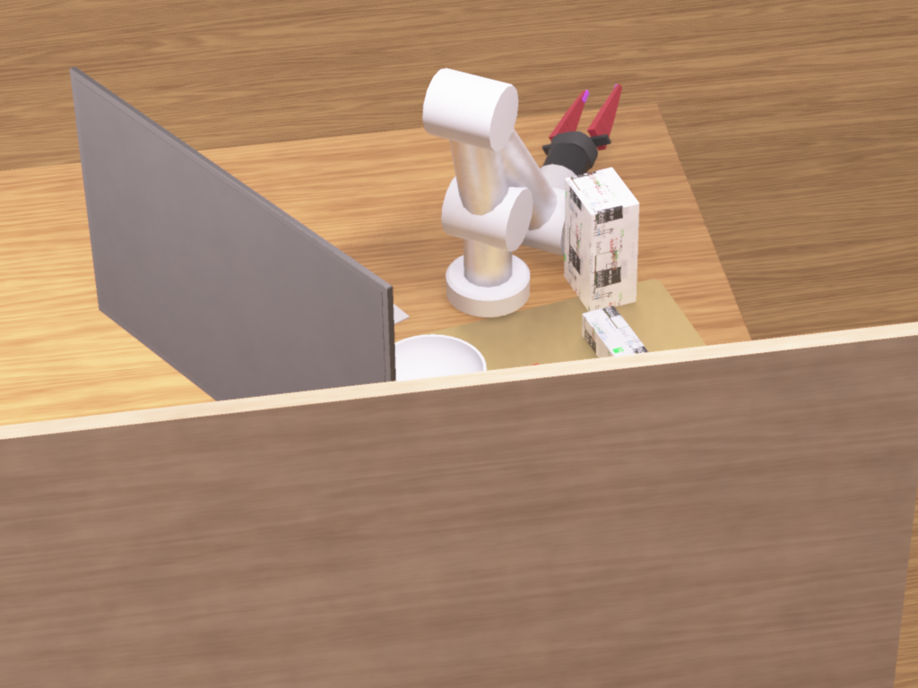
6 ft — is the monitor at column 220, row 266 closer than that to the camera? Answer: no
20 ft — is the box at column 601, row 239 closer than that to the camera? Answer: yes
20 ft — is the spot at pixel column 563, row 499 closer than that to the camera? Answer: yes
40 ft — is the spot at pixel column 537, row 112 closer than that to the camera? Answer: yes
20 ft — is the spot at pixel column 103, row 289 closer than that to the camera? Answer: yes
